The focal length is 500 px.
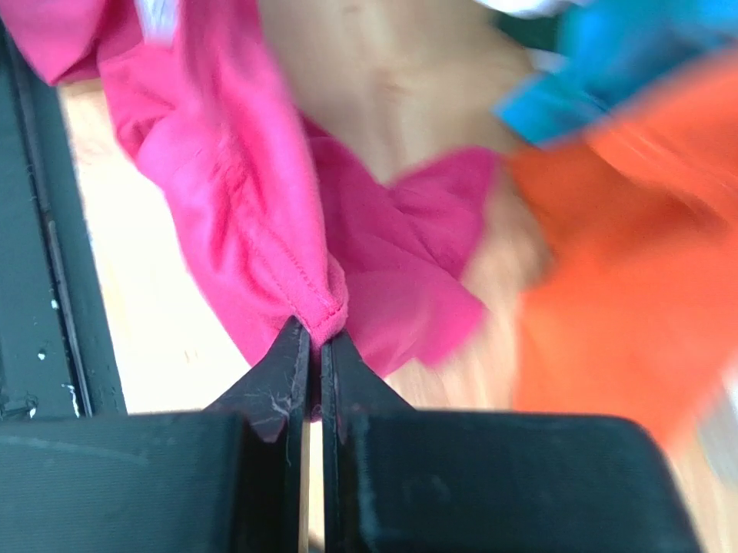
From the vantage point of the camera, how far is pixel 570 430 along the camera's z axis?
1.39 inches

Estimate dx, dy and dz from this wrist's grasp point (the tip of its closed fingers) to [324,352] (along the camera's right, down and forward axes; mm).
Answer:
(5, 1, -35)

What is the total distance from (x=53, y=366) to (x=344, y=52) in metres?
0.36

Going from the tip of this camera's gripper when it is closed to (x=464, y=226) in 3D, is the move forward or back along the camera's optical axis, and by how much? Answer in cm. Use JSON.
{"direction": "forward", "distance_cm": 25.5}

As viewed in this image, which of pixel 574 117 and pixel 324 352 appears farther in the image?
pixel 574 117

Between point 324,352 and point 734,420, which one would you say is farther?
point 734,420

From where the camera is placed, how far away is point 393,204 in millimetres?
395

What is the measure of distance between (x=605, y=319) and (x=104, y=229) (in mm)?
416

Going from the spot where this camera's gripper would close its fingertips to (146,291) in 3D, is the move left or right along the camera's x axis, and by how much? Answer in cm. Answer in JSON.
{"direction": "left", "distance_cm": 17.2}

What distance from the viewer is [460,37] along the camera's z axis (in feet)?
1.42

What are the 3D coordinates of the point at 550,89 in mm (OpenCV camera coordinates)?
(141, -147, 401)

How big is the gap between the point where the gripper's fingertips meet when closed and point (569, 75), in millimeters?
278

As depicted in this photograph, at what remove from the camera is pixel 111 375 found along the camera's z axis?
403 mm

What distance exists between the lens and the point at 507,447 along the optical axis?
0.112 ft

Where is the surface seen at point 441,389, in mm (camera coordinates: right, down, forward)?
(59, 94, 423)

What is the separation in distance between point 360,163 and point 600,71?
0.576 feet

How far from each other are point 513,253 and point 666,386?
151 mm

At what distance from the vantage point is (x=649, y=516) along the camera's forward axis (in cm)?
3.2

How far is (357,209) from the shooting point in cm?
38.4

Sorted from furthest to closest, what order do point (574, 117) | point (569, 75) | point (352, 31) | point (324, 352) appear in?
1. point (352, 31)
2. point (574, 117)
3. point (569, 75)
4. point (324, 352)

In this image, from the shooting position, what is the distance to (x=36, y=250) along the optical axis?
38.9 cm

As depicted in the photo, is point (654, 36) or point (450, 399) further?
point (450, 399)

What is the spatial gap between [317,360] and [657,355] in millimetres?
372

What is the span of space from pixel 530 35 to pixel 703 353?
0.27 meters

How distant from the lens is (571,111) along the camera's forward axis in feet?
1.25

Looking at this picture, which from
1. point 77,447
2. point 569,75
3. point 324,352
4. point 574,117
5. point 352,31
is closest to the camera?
point 77,447

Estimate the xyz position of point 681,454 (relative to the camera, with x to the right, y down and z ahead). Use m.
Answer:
(0.263, 0.151, 0.444)
